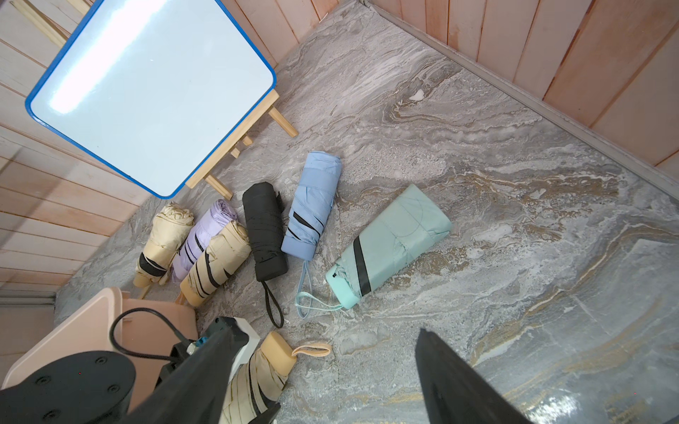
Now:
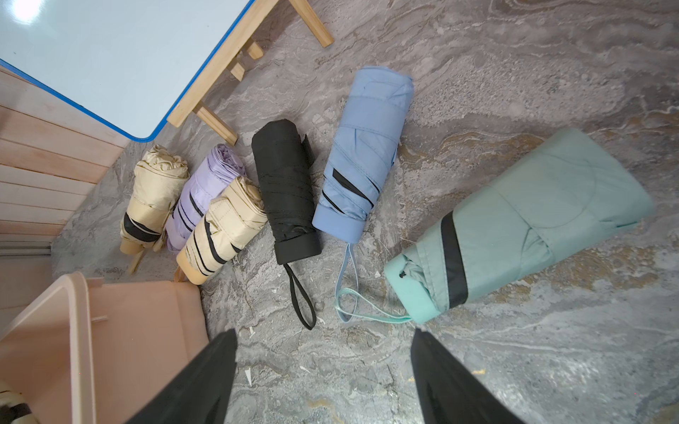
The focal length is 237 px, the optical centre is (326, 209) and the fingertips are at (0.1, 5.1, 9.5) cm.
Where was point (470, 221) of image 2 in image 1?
[367, 236]
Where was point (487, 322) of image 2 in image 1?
[389, 304]
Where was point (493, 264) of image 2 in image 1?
[380, 260]
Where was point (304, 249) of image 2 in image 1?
[275, 266]
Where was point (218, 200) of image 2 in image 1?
[217, 237]
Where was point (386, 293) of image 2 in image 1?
[329, 294]
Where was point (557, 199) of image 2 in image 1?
[407, 220]
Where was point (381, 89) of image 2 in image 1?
[321, 164]
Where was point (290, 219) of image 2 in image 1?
[266, 247]
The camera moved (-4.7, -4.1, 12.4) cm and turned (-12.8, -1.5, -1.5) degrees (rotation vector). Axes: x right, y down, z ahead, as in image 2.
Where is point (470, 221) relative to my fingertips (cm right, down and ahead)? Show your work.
In image 1: (367, 236)
Lens distortion: small
Corrected for the turn = (367, 236) rotated by (12.8, 1.5, 1.5) degrees = (373, 184)
Parallax in x = 373 - 470 = -97 px
Pixels from centre = 373 - 326 = 47 px
Depth = (focal length × move right - pixels from centre × move ahead) / parallax = (237 × (-4.7) - 47 × 12.4) / (-97) = (-1113.9 - 582.8) / (-97) = -1696.7 / (-97) = 17.5 cm
Right of the camera = (x - centre x) × depth / focal length = (470 - 326) × 17.5 / 237 = 10.6 cm
Down from the camera = (y - centre y) × depth / focal length = (221 - 209) × 17.5 / 237 = 0.9 cm
Offset = (right, down, depth) - fingertips = (10.6, 0.9, 17.5) - (0.1, 5.1, 9.5) = (10.5, -4.2, 8.0) cm
Is that point where the fingertips would close? no
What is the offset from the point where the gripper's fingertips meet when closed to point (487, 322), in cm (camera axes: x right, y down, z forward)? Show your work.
In image 1: (389, 304)
Lens distortion: small
Corrected for the turn = (389, 304) rotated by (12.8, 1.5, 1.5) degrees = (390, 249)
Parallax in x = 390 - 487 = -97 px
Pixels from centre = 390 - 326 = 64 px
Depth = (focal length × move right - pixels from centre × move ahead) / parallax = (237 × (-4.7) - 64 × 12.4) / (-97) = (-1113.9 - 793.6) / (-97) = -1907.5 / (-97) = 19.7 cm
Right of the camera ≈ 13.5 cm
Down from the camera ≈ 8.8 cm
Offset = (right, down, depth) - fingertips = (13.5, 8.8, 19.7) - (0.1, 5.1, 9.5) = (13.4, 3.7, 10.2) cm
Is that point where the fingertips would close? no
